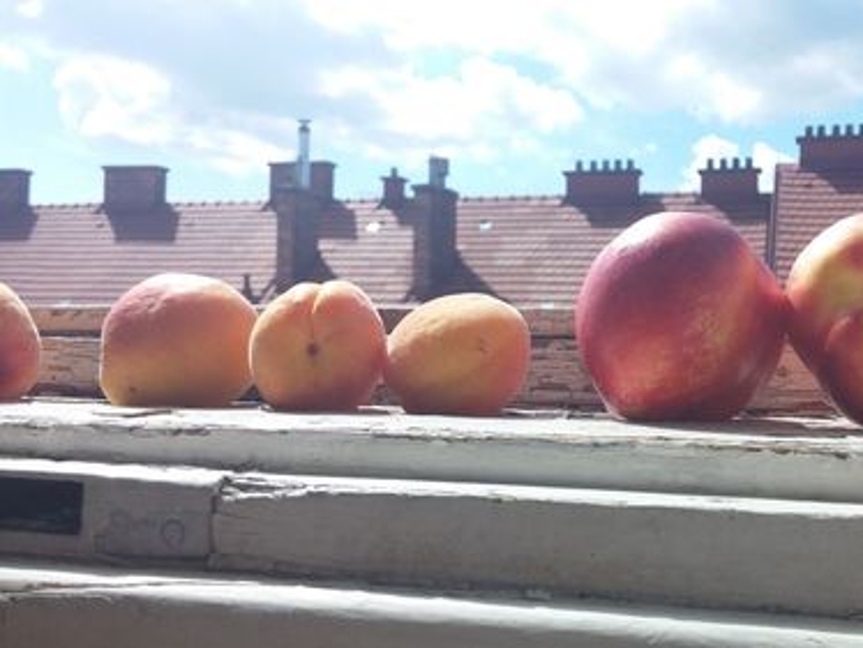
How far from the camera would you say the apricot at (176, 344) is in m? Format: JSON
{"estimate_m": 0.559}
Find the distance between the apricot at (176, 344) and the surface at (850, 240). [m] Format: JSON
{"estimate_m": 0.210}
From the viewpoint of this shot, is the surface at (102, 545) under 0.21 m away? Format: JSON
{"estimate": false}
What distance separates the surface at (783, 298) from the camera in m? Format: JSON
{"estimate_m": 0.547}
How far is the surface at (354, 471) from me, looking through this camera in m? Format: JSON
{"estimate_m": 0.516}
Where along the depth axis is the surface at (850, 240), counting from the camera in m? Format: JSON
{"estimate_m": 0.543}
